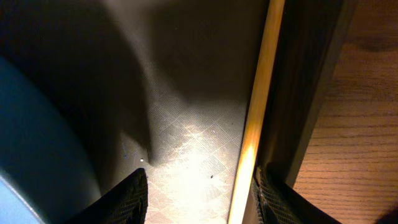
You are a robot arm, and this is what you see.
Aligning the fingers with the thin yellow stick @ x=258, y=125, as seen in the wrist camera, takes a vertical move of 28 millimetres up.
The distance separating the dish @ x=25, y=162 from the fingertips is 65 millimetres.
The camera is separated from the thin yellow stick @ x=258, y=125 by 89 millimetres.
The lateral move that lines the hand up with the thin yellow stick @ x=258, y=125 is 27 millimetres right.
